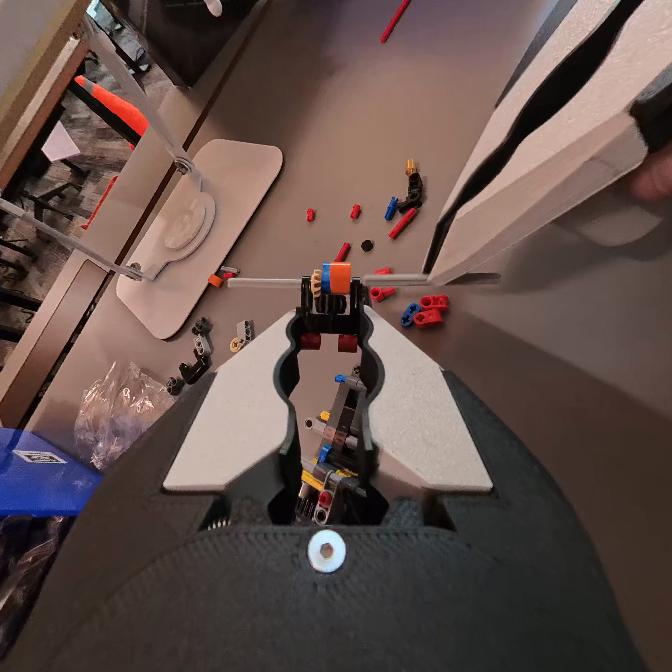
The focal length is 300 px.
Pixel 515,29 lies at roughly 8.7 inches from the camera.
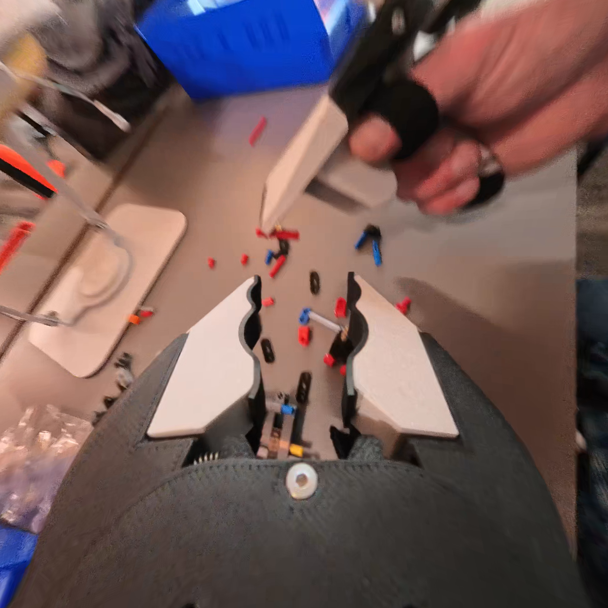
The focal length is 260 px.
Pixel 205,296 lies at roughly 10.6 inches from the camera.
